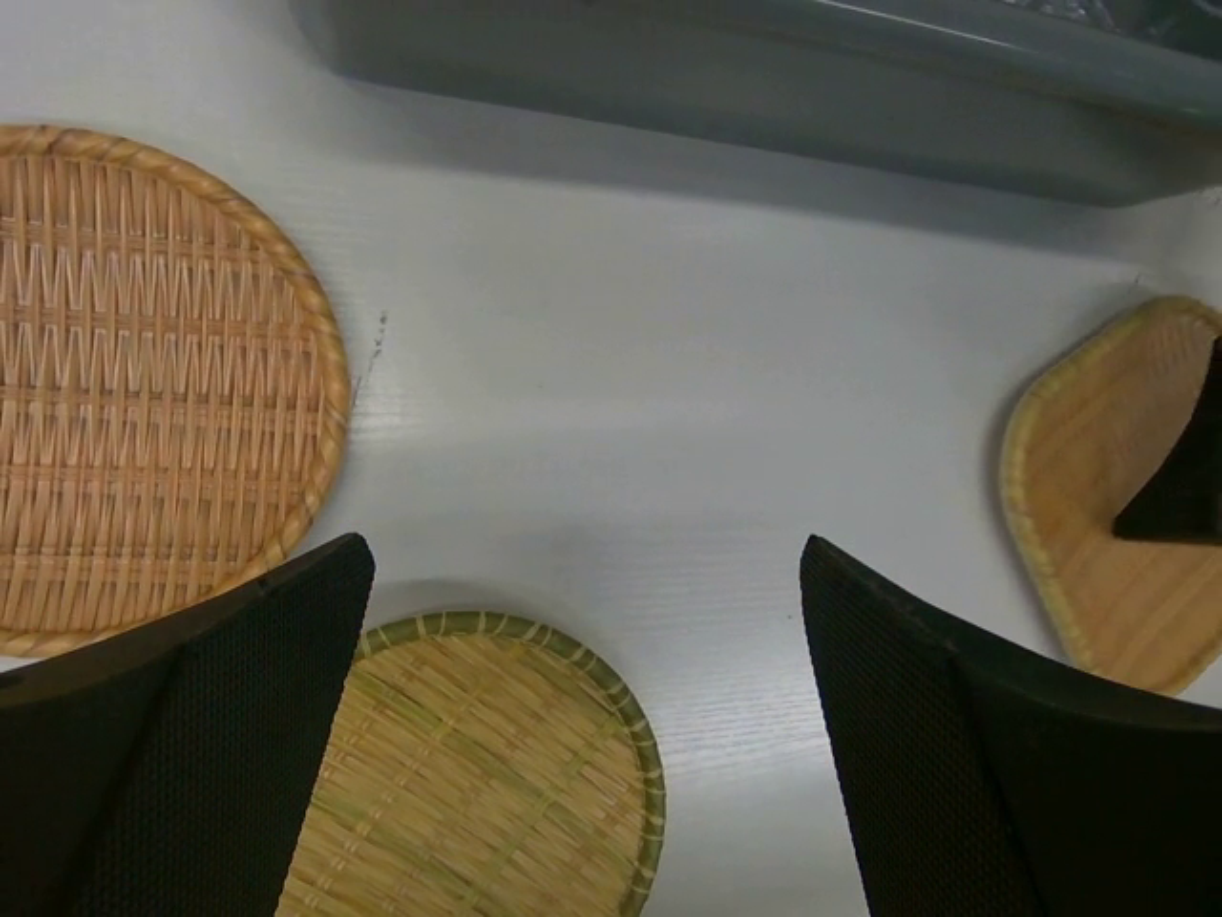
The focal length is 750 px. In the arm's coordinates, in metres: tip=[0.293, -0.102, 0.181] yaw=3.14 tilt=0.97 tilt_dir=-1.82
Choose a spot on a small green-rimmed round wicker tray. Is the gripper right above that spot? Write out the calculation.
Small green-rimmed round wicker tray: at (489, 788)
Spot straight below the gripper: (459, 523)
Gap right in the image ≈ 0.012 m
Gap up in the image ≈ -0.109 m
Image right, in the arm's axes = (cos(yaw), sin(yaw)) = (cos(3.14), sin(3.14)) = (-1.000, 0.002)
Image up, in the arm's axes = (-sin(yaw), cos(yaw)) = (-0.002, -1.000)
Move = gap right × image right + gap up × image up = 0.012 × (-1.000, 0.002) + (-0.109) × (-0.002, -1.000) = (-0.012, 0.109) m
Target = tip + move = (0.293, -0.102) + (-0.012, 0.109) = (0.281, 0.007) m
Length of the move = √((-0.012)² + 0.109²) = 0.110 m
Lined up (within 0.02 m)? 0.110 ≥ 0.02, so no
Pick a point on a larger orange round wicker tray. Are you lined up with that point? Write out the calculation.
Larger orange round wicker tray: at (176, 371)
Spot straight below the gripper: (459, 523)
Gap right in the image ≈ -0.104 m
Gap up in the image ≈ 0.055 m
Image right, in the arm's axes = (cos(yaw), sin(yaw)) = (cos(3.14), sin(3.14)) = (-1.000, 0.002)
Image up, in the arm's axes = (-sin(yaw), cos(yaw)) = (-0.002, -1.000)
Move = gap right × image right + gap up × image up = -0.104 × (-1.000, 0.002) + 0.055 × (-0.002, -1.000) = (0.104, -0.055) m
Target = tip + move = (0.293, -0.102) + (0.104, -0.055) = (0.397, -0.157) m
Length of the move = √(0.104² + (-0.055)²) = 0.118 m
Lined up (within 0.02 m)? 0.118 ≥ 0.02, so no
